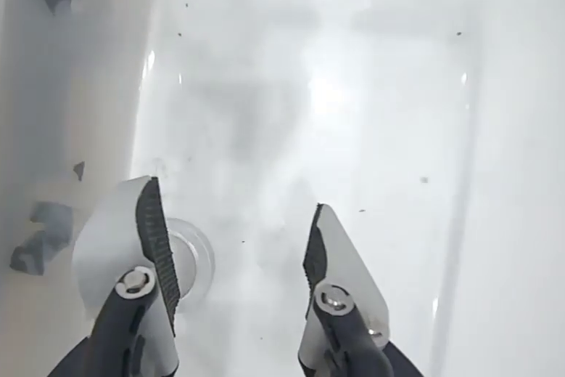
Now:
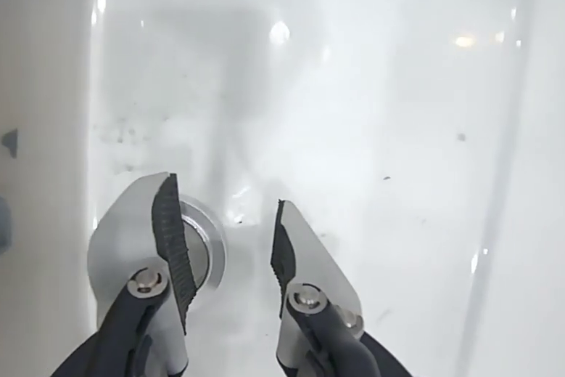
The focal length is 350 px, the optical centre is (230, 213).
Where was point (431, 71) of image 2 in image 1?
[398, 129]
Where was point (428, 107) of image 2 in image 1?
[396, 156]
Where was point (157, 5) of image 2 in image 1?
[188, 77]
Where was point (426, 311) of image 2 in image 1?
[400, 327]
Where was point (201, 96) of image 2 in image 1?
[218, 143]
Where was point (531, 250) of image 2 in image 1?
[494, 278]
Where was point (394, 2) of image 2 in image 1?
[367, 77]
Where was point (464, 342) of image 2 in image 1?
[436, 358]
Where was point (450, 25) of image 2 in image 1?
[413, 93]
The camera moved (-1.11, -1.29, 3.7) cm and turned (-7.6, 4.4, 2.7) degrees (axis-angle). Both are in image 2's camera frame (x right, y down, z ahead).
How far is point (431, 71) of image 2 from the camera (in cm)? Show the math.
Same point in image 1: (398, 129)
Lens distortion: small
Without the rotation = (398, 129) rotated by (7.6, -4.4, -2.7) degrees = (367, 74)
Shift in x = 367 - 431 = -64 px
Pixels from centre = 367 - 230 = 137 px
Depth = (focal length · move right - pixels from centre · move ahead) / shift = (350 · (-1.11) - 137 · 3.7) / (-64) = (-388.5 - 506.9) / (-64) = -895.4 / (-64) = 14.0 cm
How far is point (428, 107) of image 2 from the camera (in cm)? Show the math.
Same point in image 1: (396, 156)
Lens distortion: small
Without the rotation = (396, 156) rotated by (7.6, -4.4, -2.7) degrees = (365, 102)
Shift in x = 365 - 428 = -63 px
Pixels from centre = 365 - 230 = 135 px
Depth = (focal length · move right - pixels from centre · move ahead) / shift = (350 · (-1.11) - 135 · 3.7) / (-63) = (-388.5 - 499.5) / (-63) = -888 / (-63) = 14.1 cm
